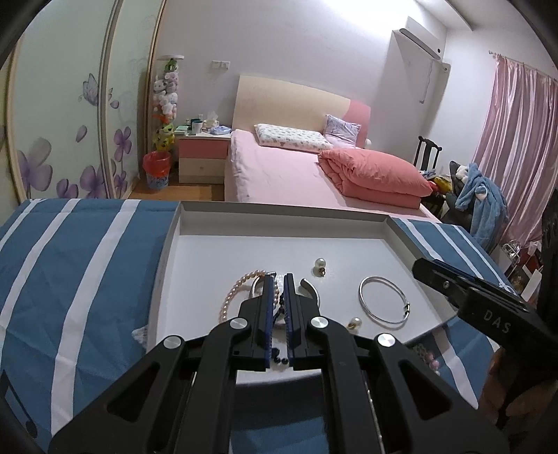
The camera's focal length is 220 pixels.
(1) Tell me the distance from the viewpoint to the spot at pixel (189, 125). Reply in plain English.
Solution: 172.2 cm or so.
(2) Work out how far the spot at pixel (141, 115) is from the camera's viewpoint. Reply in plain English.
Solution: The spot at pixel (141, 115) sits about 150.3 cm away.
(3) So how far is the spot at pixel (147, 246) from the spot at pixel (141, 115)? Reply in plain English.
Solution: I'd say 200.5 cm.
